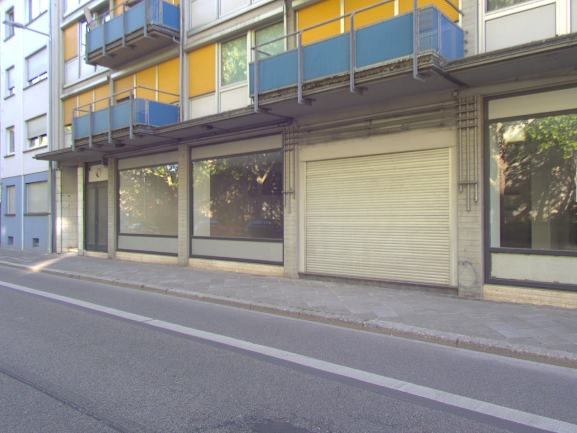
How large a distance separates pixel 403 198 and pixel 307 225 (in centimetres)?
237

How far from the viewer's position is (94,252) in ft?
53.7

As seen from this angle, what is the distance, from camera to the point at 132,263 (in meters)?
14.7

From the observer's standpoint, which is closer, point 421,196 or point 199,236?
point 421,196

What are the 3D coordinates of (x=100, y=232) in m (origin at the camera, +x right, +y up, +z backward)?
(-6.69, -0.56, -16.36)

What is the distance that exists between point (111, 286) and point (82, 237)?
702 centimetres

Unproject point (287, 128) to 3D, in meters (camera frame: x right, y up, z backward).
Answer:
(-0.02, 1.96, -10.58)

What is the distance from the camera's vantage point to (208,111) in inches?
494

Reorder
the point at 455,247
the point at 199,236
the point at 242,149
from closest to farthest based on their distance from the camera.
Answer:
the point at 455,247, the point at 242,149, the point at 199,236

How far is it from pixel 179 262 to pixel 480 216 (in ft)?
27.3

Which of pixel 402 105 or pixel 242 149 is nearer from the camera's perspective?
pixel 402 105

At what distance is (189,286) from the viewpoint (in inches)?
397

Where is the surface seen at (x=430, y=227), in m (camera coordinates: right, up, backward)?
(2.59, -0.19, -8.54)

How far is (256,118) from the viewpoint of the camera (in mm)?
10416

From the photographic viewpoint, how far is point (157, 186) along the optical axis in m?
16.9

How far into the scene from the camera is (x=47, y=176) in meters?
19.0

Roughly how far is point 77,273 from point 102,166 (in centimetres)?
446

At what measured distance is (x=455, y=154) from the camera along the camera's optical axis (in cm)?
823

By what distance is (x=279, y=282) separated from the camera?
34.0ft

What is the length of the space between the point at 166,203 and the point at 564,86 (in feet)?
44.0

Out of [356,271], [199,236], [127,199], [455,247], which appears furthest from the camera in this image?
[127,199]

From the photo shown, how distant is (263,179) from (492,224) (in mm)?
14262

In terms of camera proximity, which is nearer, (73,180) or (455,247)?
(455,247)
